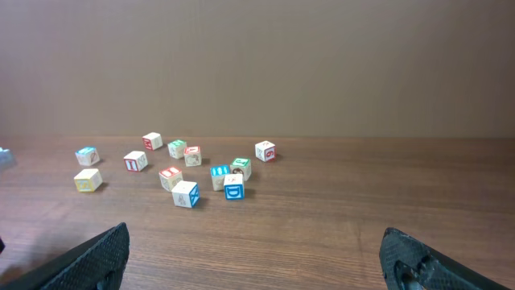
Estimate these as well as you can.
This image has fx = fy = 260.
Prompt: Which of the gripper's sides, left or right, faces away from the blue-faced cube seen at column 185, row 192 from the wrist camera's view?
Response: right

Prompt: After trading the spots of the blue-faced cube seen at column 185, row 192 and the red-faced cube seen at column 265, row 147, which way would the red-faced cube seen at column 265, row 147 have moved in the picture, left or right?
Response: left

